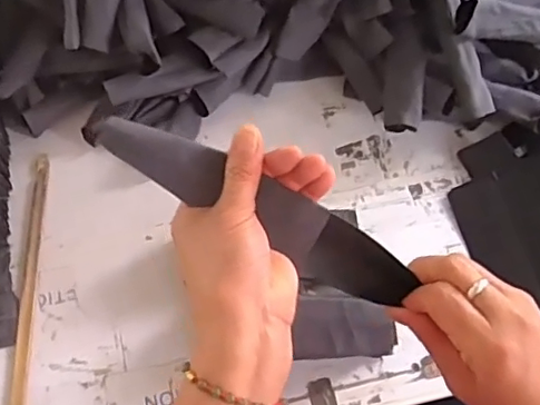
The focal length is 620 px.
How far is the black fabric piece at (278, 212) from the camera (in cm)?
39.4
